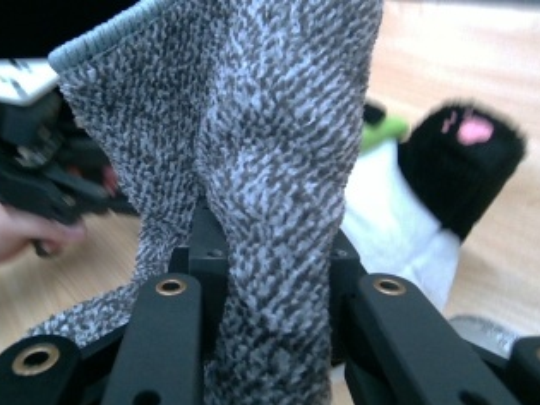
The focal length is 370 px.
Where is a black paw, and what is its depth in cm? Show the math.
Pixel: (465, 158)
Opposite edges: (423, 201), (493, 114)
Apparent span = sqrt((493 - 423)^2 + (201 - 114)^2) = 112 px
Real span: about 4.9 cm
Distance = focal length * real span / apparent span = 370 * 4.9 / 112 = 16.2 cm
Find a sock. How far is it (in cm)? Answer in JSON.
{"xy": [251, 110], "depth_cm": 7.6}
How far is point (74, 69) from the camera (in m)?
0.088
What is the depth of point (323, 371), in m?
0.072
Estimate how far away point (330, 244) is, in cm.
7.4
